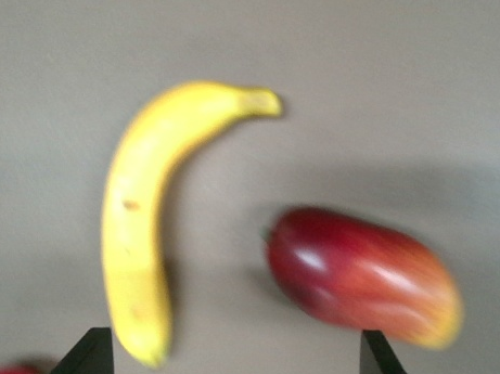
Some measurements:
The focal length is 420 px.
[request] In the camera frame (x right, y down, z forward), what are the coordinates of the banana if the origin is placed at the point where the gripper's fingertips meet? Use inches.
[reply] (-1.2, -4.4, 3.4)
